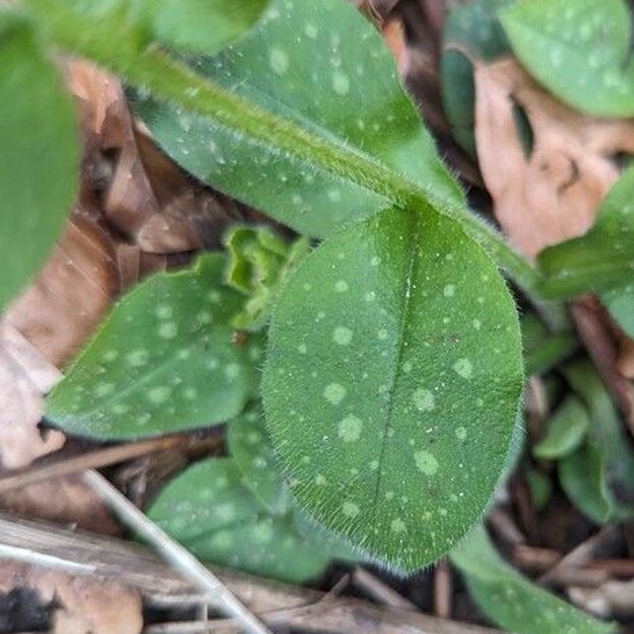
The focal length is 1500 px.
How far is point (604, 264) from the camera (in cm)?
27.3
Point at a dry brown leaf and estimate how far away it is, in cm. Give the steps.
Pixel: (551, 162)
Edge pixels: (477, 63), (592, 221)
Apparent span = √((592 − 477)² + (221 − 63)²) = 195 px
Real span ≈ 3.9 cm
Distance from the camera = focal length × real span / apparent span = 1500 × 3.9 / 195 = 30.0 cm
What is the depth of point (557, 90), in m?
0.292
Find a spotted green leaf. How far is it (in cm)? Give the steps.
Pixel: (395, 383)
Edge pixels: (393, 565), (395, 212)
Apparent span = √((395 − 393)² + (565 − 212)²) = 353 px
Real span ≈ 5.5 cm
Distance from the camera = focal length × real span / apparent span = 1500 × 5.5 / 353 = 23.4 cm
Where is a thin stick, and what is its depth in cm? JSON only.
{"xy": [262, 631], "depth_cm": 27.7}
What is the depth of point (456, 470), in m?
0.234
